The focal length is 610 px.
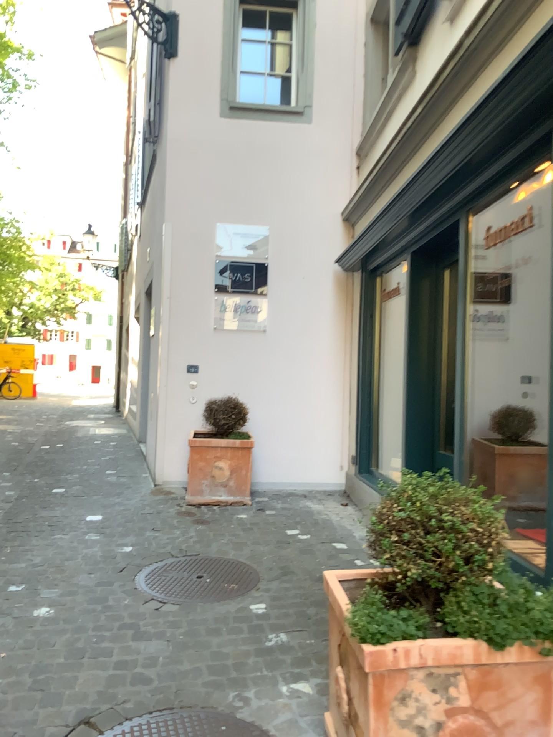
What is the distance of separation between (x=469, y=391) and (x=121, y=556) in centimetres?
231

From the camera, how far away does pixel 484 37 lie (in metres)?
2.82

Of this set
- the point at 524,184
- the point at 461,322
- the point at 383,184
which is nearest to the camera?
the point at 524,184

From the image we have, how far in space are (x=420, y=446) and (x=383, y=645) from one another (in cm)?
286

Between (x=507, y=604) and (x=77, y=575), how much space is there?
8.37 feet

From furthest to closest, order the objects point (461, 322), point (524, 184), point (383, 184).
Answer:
point (383, 184)
point (461, 322)
point (524, 184)

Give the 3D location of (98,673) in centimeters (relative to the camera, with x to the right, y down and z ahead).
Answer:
(-72, 123, 246)

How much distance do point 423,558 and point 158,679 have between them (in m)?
1.30

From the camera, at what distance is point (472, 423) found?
3.33 metres

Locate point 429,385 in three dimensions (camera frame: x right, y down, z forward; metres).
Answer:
(1.06, 0.14, 4.29)

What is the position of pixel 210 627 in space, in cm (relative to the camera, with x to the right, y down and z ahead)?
(-31, 122, 286)

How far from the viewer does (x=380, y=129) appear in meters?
4.77

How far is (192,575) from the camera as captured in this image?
138 inches

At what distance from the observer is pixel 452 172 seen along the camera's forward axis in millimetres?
3039

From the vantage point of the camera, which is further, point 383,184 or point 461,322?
point 383,184

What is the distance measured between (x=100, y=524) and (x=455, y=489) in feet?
10.5

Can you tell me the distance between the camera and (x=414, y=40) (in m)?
4.05

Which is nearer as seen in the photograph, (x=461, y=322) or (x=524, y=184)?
(x=524, y=184)

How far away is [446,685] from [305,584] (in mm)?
1812

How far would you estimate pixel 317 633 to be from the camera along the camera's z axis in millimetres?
2836

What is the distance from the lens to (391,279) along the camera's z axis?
4891 mm

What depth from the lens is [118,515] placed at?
4.64 metres
